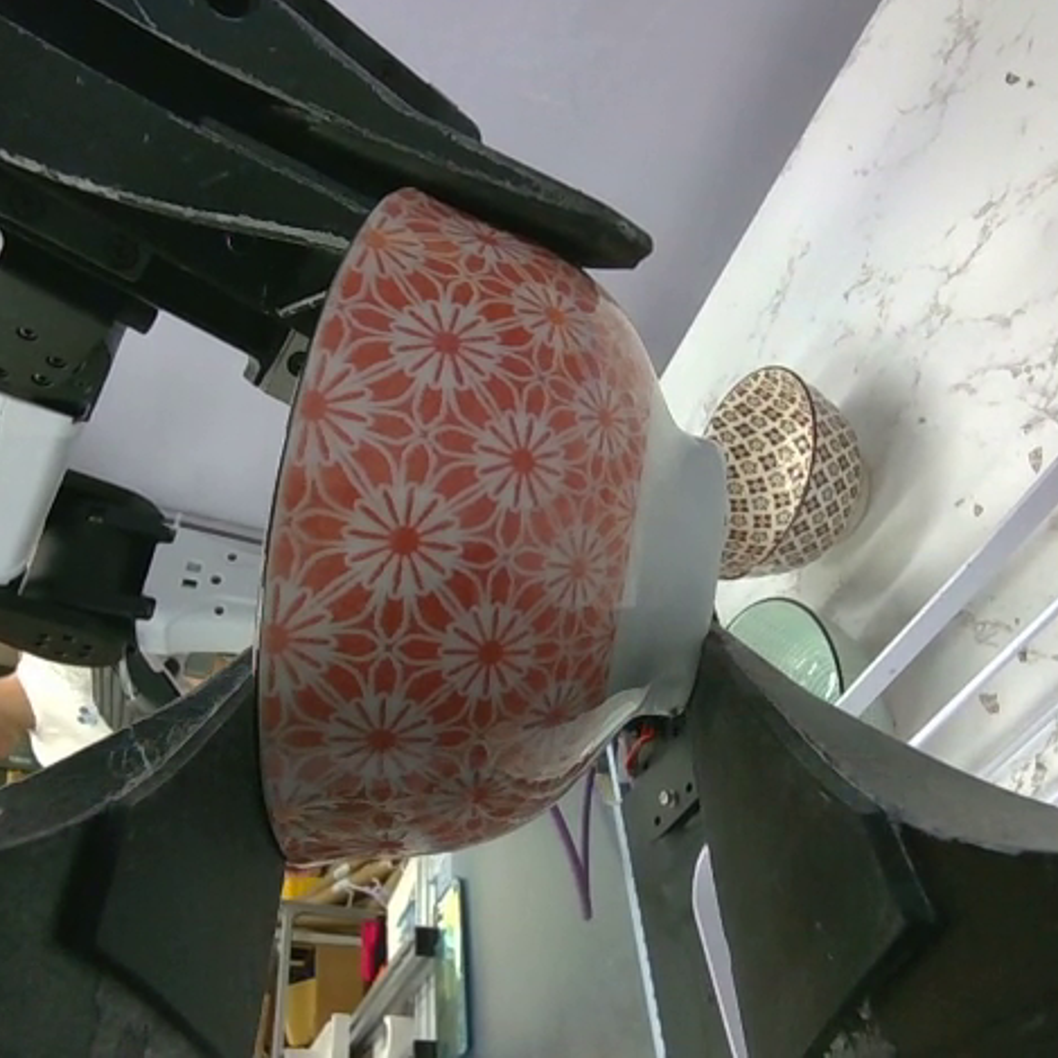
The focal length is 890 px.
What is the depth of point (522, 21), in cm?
61.8
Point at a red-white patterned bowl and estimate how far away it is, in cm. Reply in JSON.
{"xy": [492, 483], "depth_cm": 11.0}
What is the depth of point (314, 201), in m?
0.141
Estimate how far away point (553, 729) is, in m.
0.119
